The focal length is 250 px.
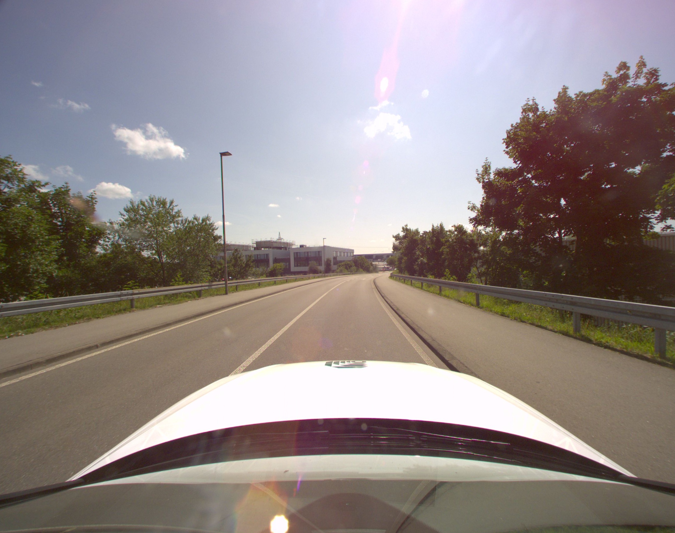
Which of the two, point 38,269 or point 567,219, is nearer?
point 38,269

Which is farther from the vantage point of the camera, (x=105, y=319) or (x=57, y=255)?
(x=57, y=255)

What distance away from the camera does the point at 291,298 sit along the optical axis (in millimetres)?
13349

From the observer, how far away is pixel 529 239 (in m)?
12.5

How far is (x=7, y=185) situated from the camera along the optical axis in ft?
24.4

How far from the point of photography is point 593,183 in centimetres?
1061

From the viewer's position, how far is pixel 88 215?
38.7 feet

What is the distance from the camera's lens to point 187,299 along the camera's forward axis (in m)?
11.7

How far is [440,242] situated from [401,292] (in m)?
11.5

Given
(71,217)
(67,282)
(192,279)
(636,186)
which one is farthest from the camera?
(192,279)

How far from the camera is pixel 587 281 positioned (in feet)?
31.6

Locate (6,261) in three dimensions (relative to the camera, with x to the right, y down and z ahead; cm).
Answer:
(-934, -10, 703)

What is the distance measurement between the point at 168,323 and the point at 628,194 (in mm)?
15880

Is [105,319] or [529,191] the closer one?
[105,319]

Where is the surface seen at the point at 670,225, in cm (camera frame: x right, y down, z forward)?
(1340, -161, 1031)

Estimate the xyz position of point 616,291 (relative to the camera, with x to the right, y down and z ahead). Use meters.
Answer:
(11.01, 1.06, 10.15)

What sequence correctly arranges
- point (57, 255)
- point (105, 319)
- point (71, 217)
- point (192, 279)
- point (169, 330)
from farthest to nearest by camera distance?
1. point (192, 279)
2. point (71, 217)
3. point (57, 255)
4. point (105, 319)
5. point (169, 330)

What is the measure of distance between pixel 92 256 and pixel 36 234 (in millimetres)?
6096

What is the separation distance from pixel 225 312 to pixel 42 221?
21.8 ft

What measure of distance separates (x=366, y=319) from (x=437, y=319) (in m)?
1.98

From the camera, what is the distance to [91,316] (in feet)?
24.6

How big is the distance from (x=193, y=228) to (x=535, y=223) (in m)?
18.8

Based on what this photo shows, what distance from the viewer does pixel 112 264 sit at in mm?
14206
